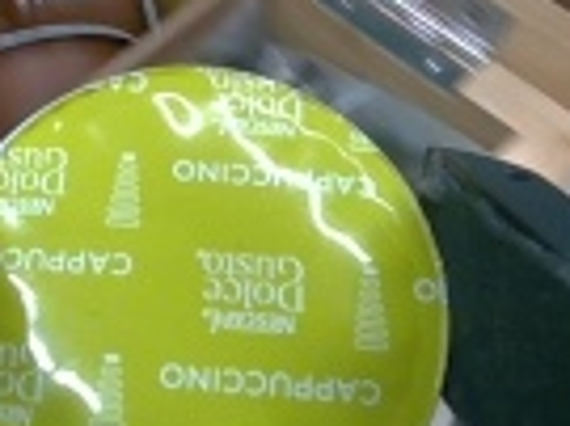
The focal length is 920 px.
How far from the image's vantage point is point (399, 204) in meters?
0.087

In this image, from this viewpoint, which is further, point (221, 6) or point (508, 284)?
point (221, 6)

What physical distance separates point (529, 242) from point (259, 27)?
0.465ft

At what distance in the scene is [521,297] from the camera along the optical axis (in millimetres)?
82

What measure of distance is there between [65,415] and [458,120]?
0.449ft

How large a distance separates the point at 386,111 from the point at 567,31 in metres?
0.037

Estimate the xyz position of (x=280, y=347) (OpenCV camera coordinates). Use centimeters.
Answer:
(-0.1, 1.1, 8.0)

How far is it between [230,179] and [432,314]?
0.021m

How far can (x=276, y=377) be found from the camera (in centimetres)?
8.0

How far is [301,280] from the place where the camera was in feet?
0.270

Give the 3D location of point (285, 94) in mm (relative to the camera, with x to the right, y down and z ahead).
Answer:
(0, -11, 88)

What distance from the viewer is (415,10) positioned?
0.204 meters

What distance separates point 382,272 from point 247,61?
136 millimetres

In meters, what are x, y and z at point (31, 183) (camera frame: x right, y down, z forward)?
(-0.023, -0.003, 0.082)

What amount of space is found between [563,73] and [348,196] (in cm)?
12.2

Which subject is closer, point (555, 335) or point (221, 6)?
point (555, 335)

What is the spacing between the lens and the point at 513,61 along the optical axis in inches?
7.84

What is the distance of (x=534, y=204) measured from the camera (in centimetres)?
8.7

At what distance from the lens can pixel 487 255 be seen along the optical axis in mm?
86

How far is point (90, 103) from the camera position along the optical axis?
85mm
